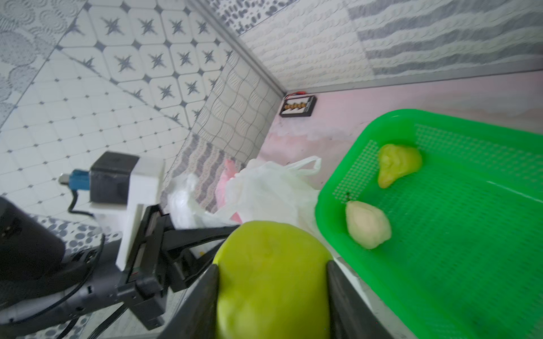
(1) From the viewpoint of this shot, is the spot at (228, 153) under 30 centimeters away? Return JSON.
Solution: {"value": false}
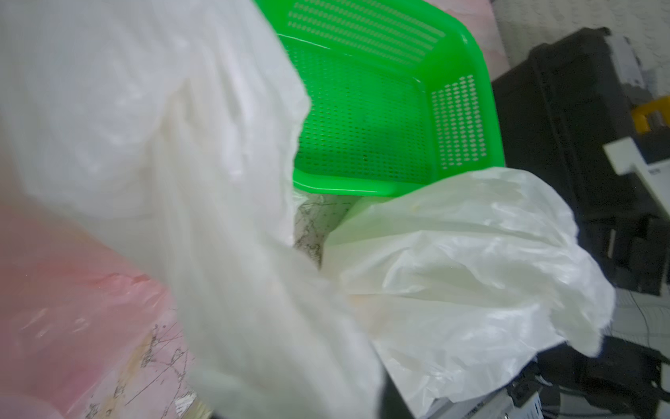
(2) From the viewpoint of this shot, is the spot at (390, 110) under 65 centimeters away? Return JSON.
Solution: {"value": true}
